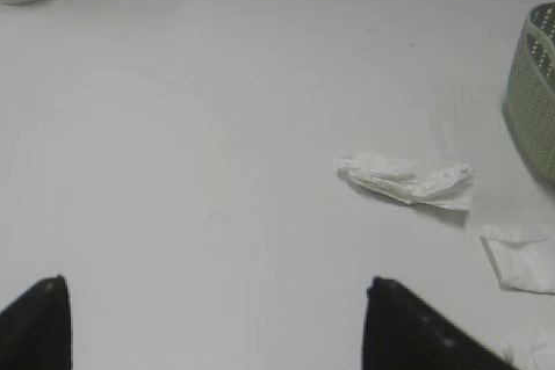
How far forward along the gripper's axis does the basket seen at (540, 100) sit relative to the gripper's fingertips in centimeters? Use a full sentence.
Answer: The fingertips would draw level with the basket seen at (540, 100) after a forward move of 33.9 centimeters.
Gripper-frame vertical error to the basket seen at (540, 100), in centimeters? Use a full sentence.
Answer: In the gripper's own frame, the vertical correction needed to align with the basket seen at (540, 100) is 3.4 centimeters down.
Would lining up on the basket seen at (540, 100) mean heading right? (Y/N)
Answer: Y
